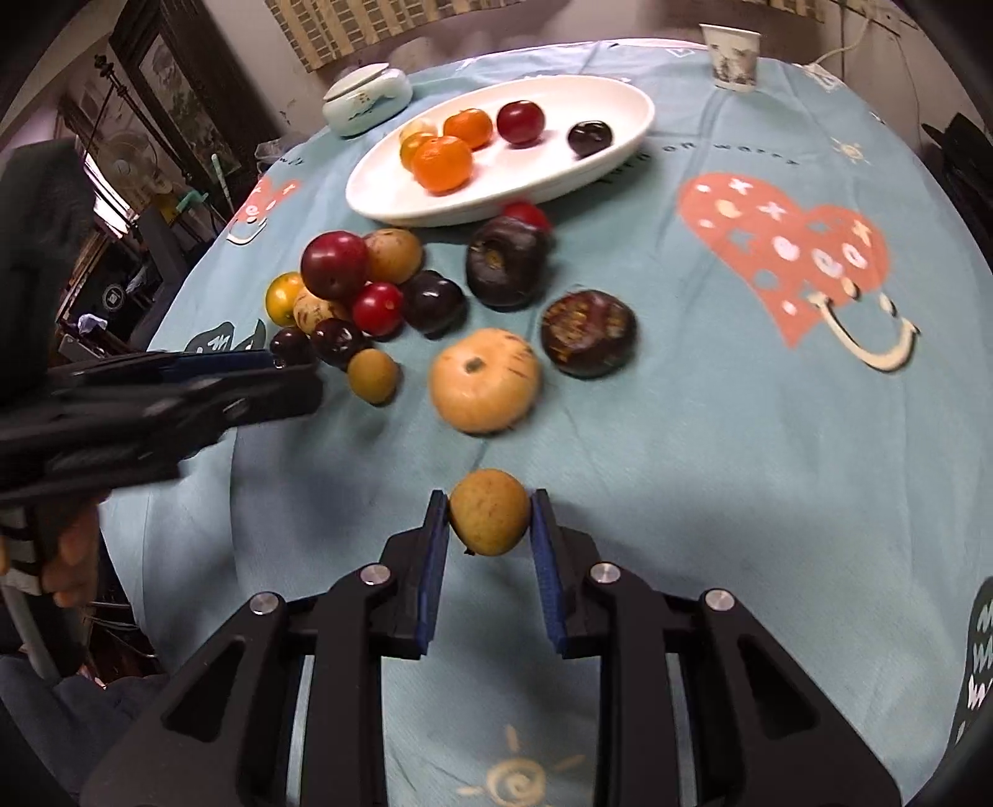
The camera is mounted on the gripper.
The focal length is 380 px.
Q: Before I do anything, I need to know how wide the small tan fruit near 489,515 is. No need to be exact.
A: 24 mm
Q: From the camera, how far is the large peach-coloured fruit near 486,380? No need to be exact.
A: 142 mm
Q: Work out how far the pale lidded bowl is from the camera's viewpoint. No need to be exact.
A: 370 mm
